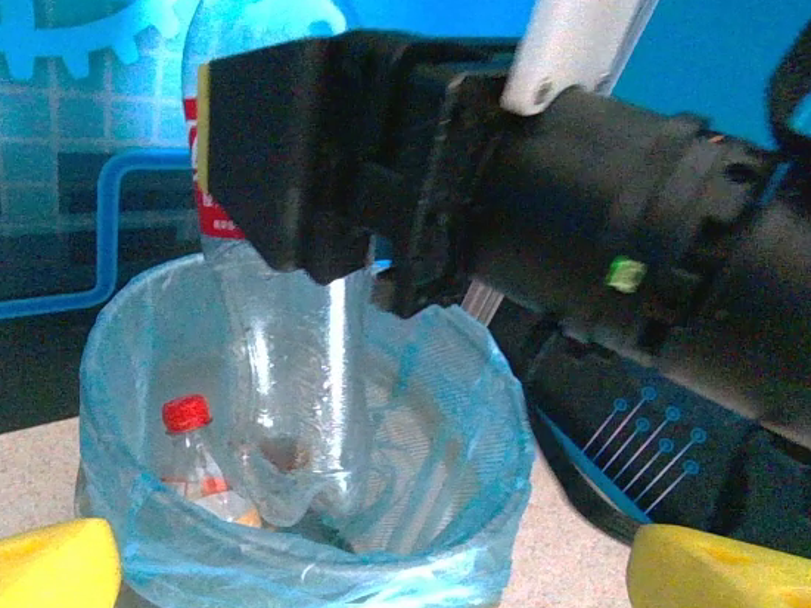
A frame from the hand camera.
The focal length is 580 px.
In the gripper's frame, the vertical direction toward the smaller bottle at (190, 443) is down.
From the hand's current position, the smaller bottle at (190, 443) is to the left.
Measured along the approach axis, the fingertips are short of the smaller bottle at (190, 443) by 268 mm.
